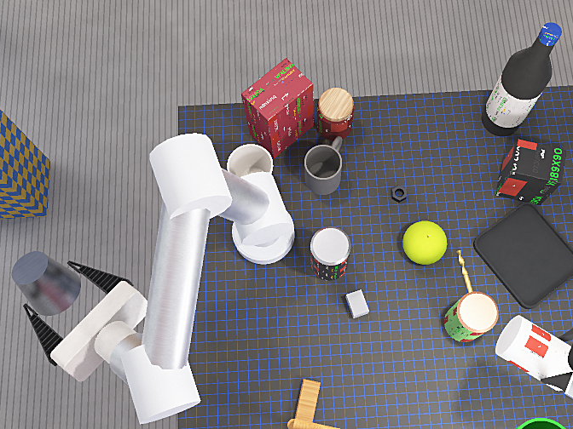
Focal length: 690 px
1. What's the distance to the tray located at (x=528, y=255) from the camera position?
1.22 metres
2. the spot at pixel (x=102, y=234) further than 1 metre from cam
yes
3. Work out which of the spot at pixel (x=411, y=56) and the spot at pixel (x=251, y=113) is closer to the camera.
the spot at pixel (x=251, y=113)
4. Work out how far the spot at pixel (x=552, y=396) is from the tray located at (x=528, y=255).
0.25 metres
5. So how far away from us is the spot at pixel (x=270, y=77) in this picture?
1.17 metres
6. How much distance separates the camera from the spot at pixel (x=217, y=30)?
2.21 metres
